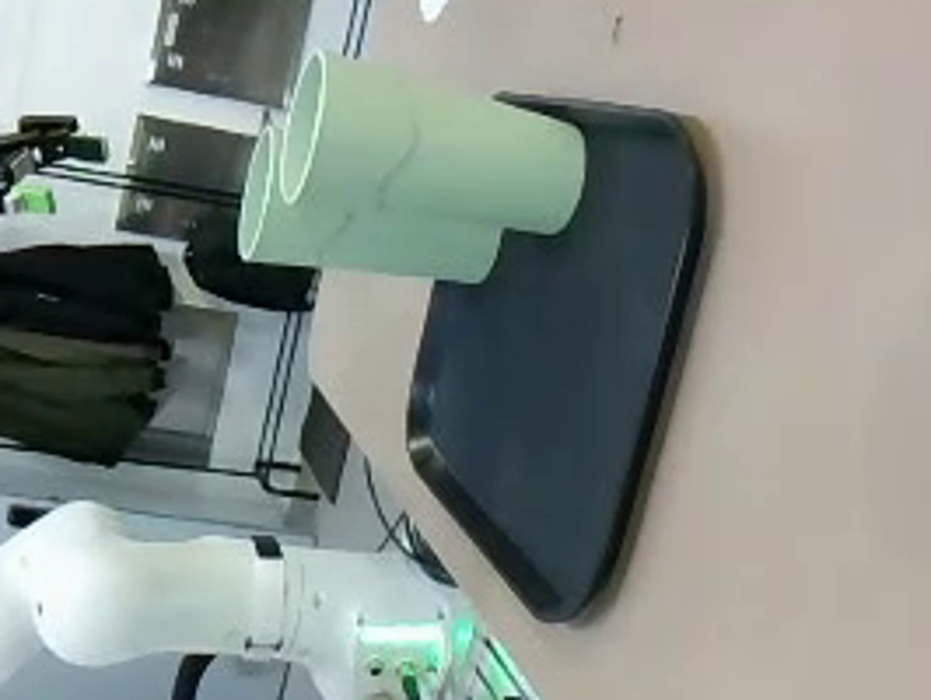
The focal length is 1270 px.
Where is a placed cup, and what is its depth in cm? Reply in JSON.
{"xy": [383, 141], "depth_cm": 65.0}
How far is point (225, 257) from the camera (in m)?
4.403
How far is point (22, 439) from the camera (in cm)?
440.0
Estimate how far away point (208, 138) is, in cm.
448.6
